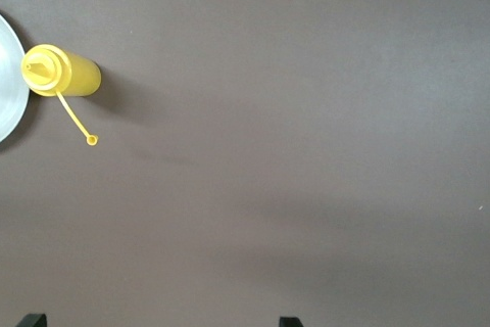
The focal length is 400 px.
How far left or right should I steer the arm to line up with the yellow squeeze bottle in cm?
left: 11.5
If we only count the gripper's forward direction, how far is the yellow squeeze bottle from the fingertips in cm? Just the number.
21.9
Measure how far the yellow squeeze bottle sits above or below the gripper's centerline in the wrist view. [cm]
up: 13.7
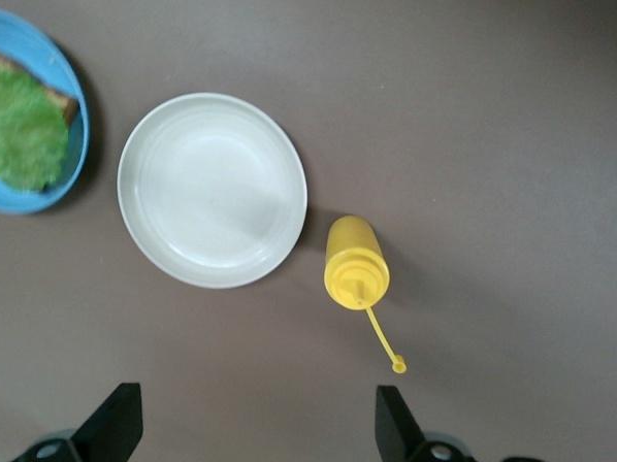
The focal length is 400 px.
How far left or right should I steer the arm to line up with the lettuce located at (20, 129) in cm?
left: 25.6
If we only count the gripper's forward direction, how far is the lettuce located at (20, 129) from the fingertips in cm? Just the number.
25.3
Measure how far the yellow squeeze bottle sits above or below the gripper's centerline in the wrist view. [cm]
up: 2.9
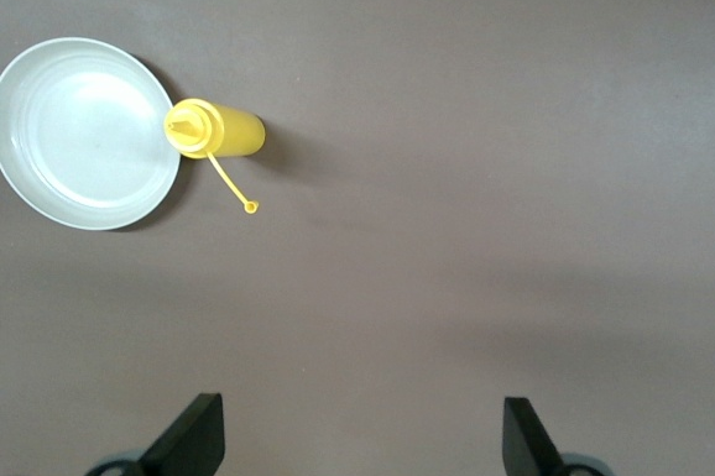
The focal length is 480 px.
How far left or right should I steer the arm to line up with the yellow squeeze bottle in cm?
left: 14.2
If we only count the gripper's forward direction, how far is the yellow squeeze bottle from the fingertips in cm? Just the number.
23.3
Measure how far the yellow squeeze bottle sits above or below the gripper's centerline in the wrist view. [cm]
up: 11.5
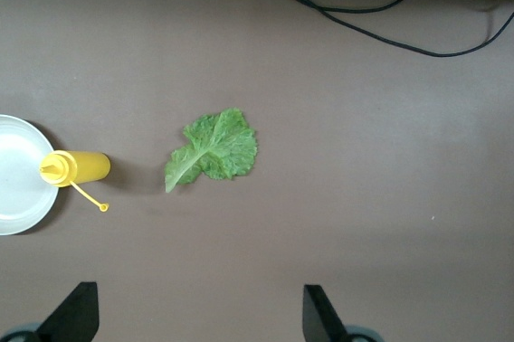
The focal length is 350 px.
How far left or right should I steer the arm to line up with the lettuce leaf in cm?
right: 0.6
If we only count the gripper's forward direction, how far is the lettuce leaf from the fingertips in cm? Just the number.
41.5
Measure how far the lettuce leaf sits above or below the gripper's centerline in the wrist view. [cm]
up: 3.8
